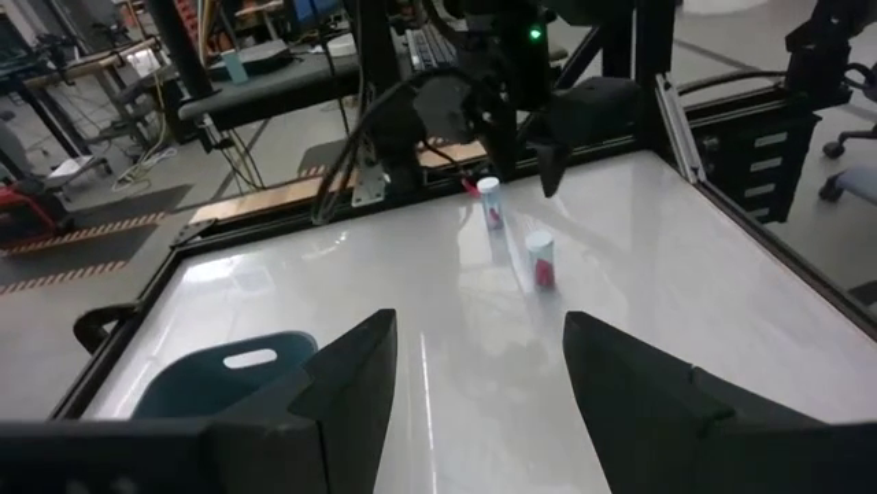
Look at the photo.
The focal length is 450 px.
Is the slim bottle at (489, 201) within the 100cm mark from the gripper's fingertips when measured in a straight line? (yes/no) Yes
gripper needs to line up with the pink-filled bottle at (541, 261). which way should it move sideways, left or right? Right
